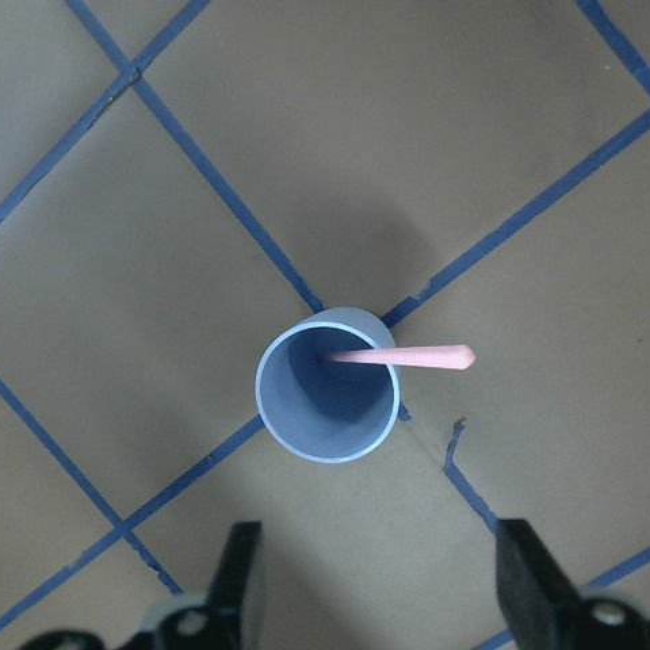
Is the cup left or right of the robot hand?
Left

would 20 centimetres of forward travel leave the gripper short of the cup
Yep

